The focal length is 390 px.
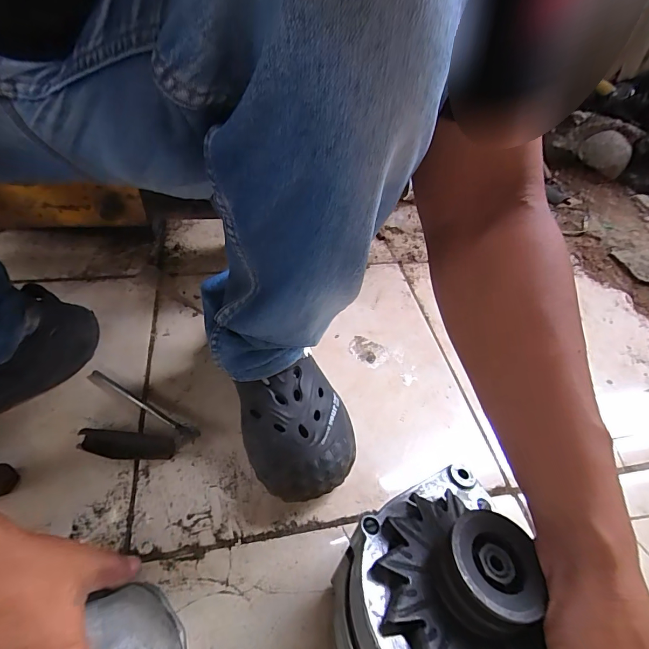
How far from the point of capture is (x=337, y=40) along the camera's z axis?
14.7 centimetres

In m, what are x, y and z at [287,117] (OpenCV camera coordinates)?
(-0.017, -0.093, 0.178)

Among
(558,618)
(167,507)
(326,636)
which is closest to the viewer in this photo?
(558,618)

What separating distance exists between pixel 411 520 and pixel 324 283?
182 mm

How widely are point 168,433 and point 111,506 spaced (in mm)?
88

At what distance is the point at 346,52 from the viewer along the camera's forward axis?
149mm

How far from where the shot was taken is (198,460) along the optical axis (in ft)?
1.429

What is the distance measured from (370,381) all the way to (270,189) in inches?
13.86

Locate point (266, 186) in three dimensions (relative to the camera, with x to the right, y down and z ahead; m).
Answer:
(-0.032, -0.075, 0.216)

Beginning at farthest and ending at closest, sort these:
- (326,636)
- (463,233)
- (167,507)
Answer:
(167,507), (326,636), (463,233)

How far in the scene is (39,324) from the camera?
1.439 ft

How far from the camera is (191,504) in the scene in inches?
15.94

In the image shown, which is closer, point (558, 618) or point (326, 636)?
point (558, 618)

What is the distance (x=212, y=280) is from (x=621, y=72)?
1.020 m

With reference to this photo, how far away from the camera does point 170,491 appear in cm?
41.2

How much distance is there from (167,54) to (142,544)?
401 millimetres

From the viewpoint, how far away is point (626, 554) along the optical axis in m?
0.206

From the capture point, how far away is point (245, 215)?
244 millimetres

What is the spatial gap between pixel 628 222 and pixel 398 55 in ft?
2.775

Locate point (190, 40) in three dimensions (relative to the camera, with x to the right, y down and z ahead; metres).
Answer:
(-0.055, -0.117, 0.163)

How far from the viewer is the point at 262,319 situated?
0.312m

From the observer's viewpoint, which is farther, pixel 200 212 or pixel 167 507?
pixel 200 212

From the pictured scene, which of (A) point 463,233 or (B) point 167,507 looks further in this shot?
(B) point 167,507
